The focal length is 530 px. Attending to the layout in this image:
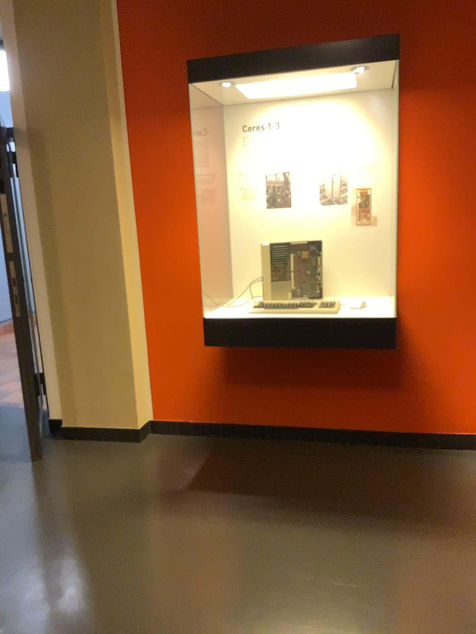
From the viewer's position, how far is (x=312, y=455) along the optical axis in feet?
9.90

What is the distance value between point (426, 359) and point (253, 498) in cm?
124

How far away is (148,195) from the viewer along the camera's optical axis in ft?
10.6

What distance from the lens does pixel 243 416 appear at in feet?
10.9

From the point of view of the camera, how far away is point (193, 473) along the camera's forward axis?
2.90 meters

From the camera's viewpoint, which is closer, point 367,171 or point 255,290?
point 367,171

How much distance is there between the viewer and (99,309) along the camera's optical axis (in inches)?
129

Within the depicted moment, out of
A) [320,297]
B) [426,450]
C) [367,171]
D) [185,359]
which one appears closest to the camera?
[367,171]

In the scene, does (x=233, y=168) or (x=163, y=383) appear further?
(x=163, y=383)

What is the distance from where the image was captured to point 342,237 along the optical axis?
239 centimetres

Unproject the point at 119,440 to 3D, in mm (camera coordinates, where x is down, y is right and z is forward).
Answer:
(838, -755, 3385)

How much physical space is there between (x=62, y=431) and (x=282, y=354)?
1.59m

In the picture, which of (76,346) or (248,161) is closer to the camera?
(248,161)

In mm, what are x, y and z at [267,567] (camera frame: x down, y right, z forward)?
(1017, 122, 2090)

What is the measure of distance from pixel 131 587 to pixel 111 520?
1.61 feet

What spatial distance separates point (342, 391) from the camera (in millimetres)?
3141

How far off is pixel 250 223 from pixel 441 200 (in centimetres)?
104

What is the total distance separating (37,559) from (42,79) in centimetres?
256

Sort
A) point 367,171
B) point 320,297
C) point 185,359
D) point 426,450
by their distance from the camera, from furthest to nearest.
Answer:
point 185,359 → point 426,450 → point 320,297 → point 367,171

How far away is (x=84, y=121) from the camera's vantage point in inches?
121

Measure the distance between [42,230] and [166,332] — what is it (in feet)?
3.34

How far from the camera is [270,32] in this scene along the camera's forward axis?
2859 mm

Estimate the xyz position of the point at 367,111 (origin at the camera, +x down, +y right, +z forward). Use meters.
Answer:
(-1.01, 0.66, 2.69)
